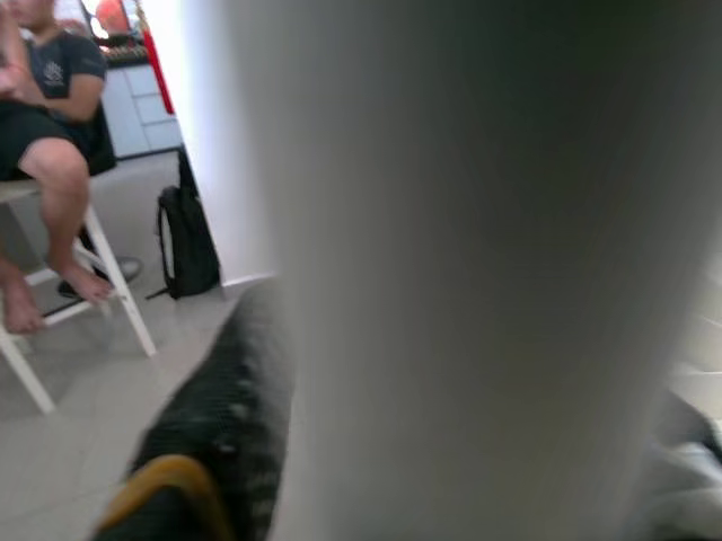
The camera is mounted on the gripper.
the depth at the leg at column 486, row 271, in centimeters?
6.6 centimeters.
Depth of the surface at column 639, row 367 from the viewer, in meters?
Estimated at 0.073 meters.
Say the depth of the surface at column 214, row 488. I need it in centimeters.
Maybe 7.9 centimeters.
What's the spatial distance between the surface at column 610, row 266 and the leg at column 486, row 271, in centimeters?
Just about 2.4 centimeters.
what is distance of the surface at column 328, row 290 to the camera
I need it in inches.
Around 3.2 inches.
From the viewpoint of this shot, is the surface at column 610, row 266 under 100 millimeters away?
yes
